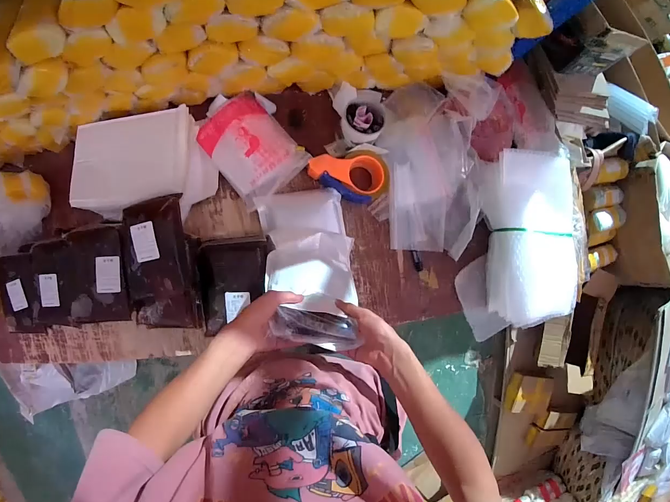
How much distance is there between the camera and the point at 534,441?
4.533ft

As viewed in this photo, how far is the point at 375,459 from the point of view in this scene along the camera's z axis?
26.1 cm

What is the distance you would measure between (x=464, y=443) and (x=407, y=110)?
25.57 inches

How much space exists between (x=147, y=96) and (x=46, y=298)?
47.3cm

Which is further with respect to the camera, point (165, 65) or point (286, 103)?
point (286, 103)

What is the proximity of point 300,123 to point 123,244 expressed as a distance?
1.477 ft

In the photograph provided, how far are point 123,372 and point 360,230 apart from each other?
47.46 inches

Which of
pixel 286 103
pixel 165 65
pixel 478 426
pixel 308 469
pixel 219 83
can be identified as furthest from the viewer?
pixel 478 426

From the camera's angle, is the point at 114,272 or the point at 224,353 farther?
the point at 114,272

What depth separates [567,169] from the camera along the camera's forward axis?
61.8 cm

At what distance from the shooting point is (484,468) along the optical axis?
12.91 inches

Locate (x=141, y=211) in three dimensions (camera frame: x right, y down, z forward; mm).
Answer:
(-338, -76, 517)

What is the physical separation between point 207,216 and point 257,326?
33.0 centimetres

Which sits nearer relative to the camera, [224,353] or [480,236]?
[224,353]

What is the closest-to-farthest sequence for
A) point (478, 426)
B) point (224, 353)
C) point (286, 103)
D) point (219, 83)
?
point (224, 353) < point (219, 83) < point (286, 103) < point (478, 426)

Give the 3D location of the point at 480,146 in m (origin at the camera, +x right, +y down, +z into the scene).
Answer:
(0.341, -0.243, 0.697)

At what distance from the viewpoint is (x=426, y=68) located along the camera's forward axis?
23.59 inches

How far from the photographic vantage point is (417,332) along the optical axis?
143.1 cm

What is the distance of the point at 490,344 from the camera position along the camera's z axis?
4.926 ft

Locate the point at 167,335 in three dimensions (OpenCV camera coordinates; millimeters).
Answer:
(-361, 183, 644)

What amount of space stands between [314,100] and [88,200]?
1.804 feet

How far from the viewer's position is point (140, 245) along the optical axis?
521mm

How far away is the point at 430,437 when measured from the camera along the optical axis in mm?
376
